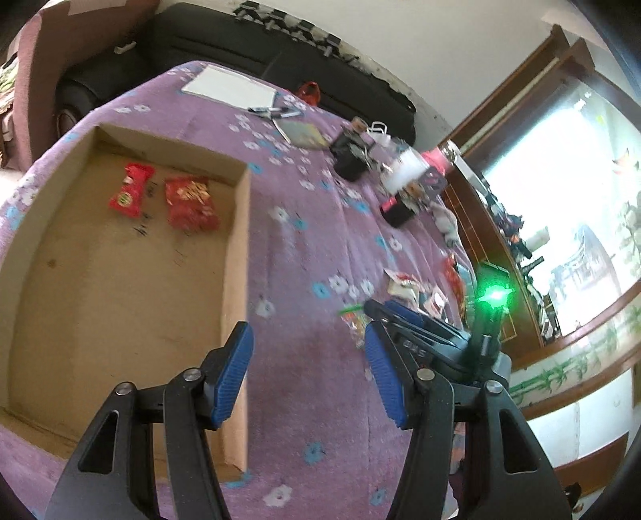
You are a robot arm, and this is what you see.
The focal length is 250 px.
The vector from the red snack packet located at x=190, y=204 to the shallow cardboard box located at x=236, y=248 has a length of 2.6 in.
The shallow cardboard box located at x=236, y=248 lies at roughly 8.5 in from the camera.
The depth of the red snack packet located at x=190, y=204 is 8.4 in.
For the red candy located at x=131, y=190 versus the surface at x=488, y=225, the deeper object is the surface at x=488, y=225.
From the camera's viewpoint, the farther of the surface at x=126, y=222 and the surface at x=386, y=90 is the surface at x=386, y=90.
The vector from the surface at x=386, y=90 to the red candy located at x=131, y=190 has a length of 64.6 in.
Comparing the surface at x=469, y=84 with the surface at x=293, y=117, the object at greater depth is the surface at x=469, y=84.
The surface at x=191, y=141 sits 11.1 in from the camera.
